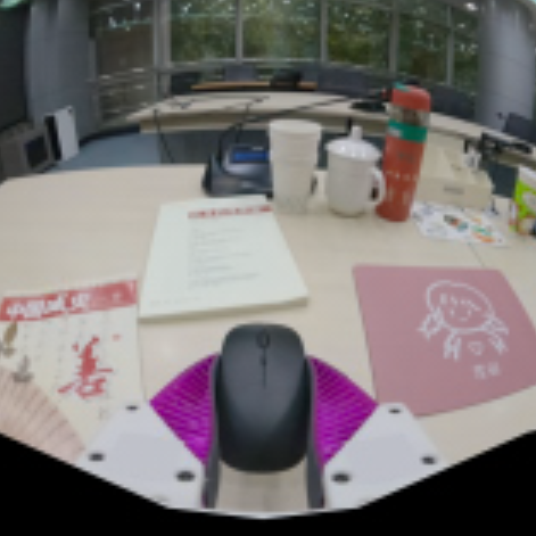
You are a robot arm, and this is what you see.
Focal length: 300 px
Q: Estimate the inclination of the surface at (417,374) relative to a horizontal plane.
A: Approx. 1°.
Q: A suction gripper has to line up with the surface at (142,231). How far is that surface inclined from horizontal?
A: Approx. 0°.
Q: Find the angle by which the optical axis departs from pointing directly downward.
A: Approx. 51°.
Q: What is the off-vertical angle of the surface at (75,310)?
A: Approx. 90°.
